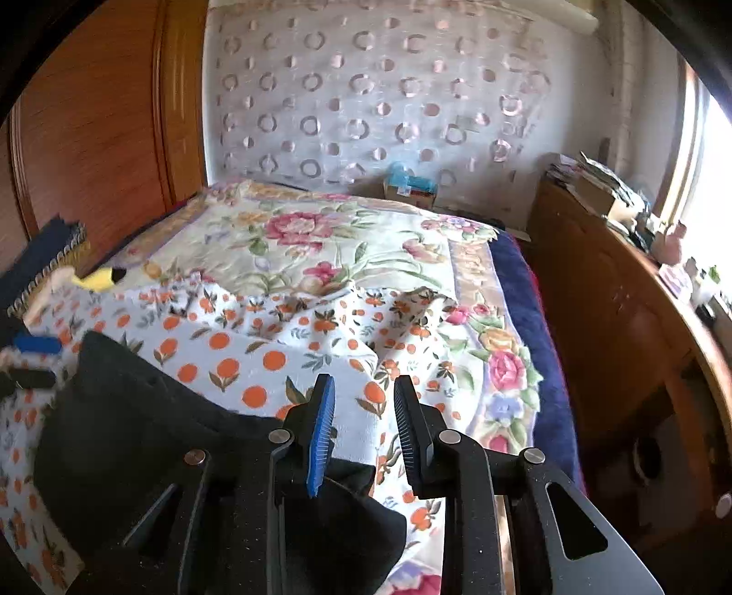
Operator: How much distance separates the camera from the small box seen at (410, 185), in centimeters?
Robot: 167.9 centimeters
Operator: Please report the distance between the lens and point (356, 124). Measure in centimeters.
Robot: 157.9 centimeters
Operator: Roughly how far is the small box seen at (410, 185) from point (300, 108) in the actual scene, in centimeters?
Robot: 88.3 centimeters
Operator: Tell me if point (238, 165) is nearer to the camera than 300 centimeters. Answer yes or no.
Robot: yes
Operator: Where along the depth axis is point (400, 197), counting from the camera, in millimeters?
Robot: 1634 millimeters
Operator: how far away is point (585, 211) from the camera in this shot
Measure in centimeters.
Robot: 105.2 centimeters
